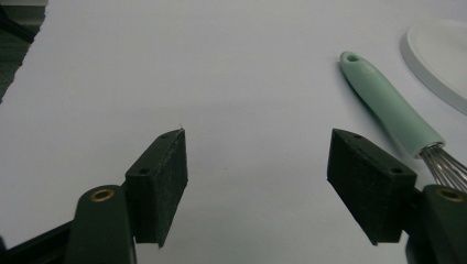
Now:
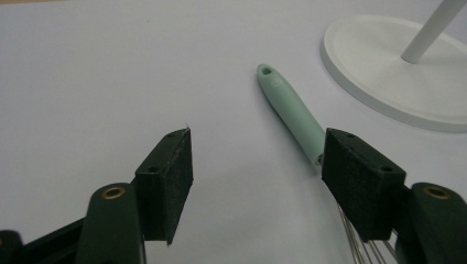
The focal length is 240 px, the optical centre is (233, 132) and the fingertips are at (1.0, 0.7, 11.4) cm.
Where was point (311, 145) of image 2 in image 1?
[410, 136]
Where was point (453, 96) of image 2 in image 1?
out of view
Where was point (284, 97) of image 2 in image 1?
[377, 85]
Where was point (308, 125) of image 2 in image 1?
[408, 116]
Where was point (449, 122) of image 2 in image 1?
out of view
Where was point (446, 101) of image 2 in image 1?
out of view
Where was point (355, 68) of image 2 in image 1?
[442, 69]
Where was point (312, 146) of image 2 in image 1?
[412, 137]
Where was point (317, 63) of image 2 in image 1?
[398, 59]
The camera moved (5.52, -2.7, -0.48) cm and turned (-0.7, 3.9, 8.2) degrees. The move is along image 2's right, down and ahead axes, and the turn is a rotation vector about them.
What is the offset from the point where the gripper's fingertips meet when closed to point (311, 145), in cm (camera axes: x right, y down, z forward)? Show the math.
In image 1: (410, 136)
Lens distortion: small
Corrected for the turn = (410, 136) rotated by (0.7, -3.9, -8.2) degrees = (385, 110)
Parallax in x = 385 - 311 = 74 px
Pixels from centre = 385 - 233 = 152 px
Depth = (focal length * move right - pixels from centre * move ahead) / parallax = (240 * 5.52 - 152 * (-0.48)) / 74 = (1324.8 - (-72.96)) / 74 = 1397.76 / 74 = 18.9 cm
Right of the camera = (x - centre x) * depth / focal length = (311 - 233) * 18.9 / 240 = 6.1 cm
Down from the camera = (y - centre y) * depth / focal length = (145 - 132) * 18.9 / 240 = 1.0 cm
From the fingertips = (right, down, depth) - fingertips = (6.1, 1.0, 18.9) - (1.0, 0.7, 11.4) = (5.1, 0.3, 7.5) cm
If I closed now, would that point be between the fingertips? no
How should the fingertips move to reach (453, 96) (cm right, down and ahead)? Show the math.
In image 1: out of view, so can't triangulate
Estimated depth: about 25.2 cm
Right of the camera: about 23.3 cm
Down from the camera: about -3.8 cm
From the fingertips = (right, down, depth) - fingertips = (23.3, -3.8, 25.2) - (1.0, 0.7, 11.4) = (22.3, -4.5, 13.8) cm
If I closed now, would that point be between the fingertips? no
